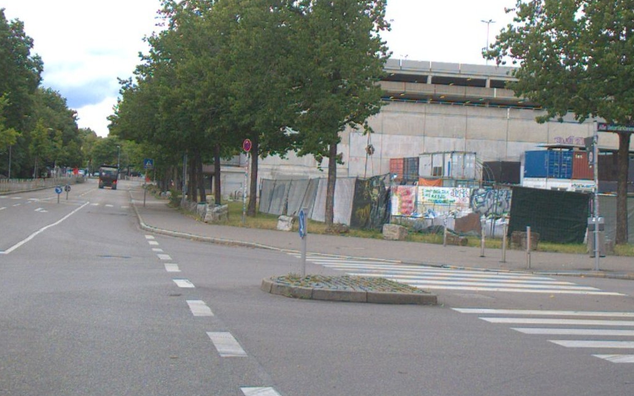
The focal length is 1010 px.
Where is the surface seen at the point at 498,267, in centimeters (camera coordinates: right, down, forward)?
(408, 149, 2291)

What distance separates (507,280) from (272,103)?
18254mm

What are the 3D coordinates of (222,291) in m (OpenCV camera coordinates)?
(-1.39, 1.30, 14.71)

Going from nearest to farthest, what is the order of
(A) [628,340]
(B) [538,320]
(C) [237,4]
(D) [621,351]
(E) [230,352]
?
(E) [230,352]
(D) [621,351]
(A) [628,340]
(B) [538,320]
(C) [237,4]

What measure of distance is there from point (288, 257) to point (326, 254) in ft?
6.56

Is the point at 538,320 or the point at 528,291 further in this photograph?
the point at 528,291

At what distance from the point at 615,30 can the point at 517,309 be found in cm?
1685

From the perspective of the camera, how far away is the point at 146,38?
51324 mm

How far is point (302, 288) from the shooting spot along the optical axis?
47.3 ft

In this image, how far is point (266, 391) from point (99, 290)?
7166mm

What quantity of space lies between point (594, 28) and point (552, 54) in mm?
1398

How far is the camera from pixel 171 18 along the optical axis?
50721 millimetres

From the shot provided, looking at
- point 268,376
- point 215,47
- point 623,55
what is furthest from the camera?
point 215,47

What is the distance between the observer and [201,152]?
2373 inches

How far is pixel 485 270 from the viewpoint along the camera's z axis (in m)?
22.3

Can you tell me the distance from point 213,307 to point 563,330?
13.9 ft

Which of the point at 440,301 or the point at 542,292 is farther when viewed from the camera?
the point at 542,292

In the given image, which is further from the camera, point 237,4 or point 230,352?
point 237,4

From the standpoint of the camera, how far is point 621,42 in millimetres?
30157

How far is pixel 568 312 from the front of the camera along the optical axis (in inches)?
545

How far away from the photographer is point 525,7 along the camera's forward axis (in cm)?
3084

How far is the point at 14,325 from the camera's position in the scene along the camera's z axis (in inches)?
412

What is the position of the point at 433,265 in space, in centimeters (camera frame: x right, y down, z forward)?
(262, 145, 2301)
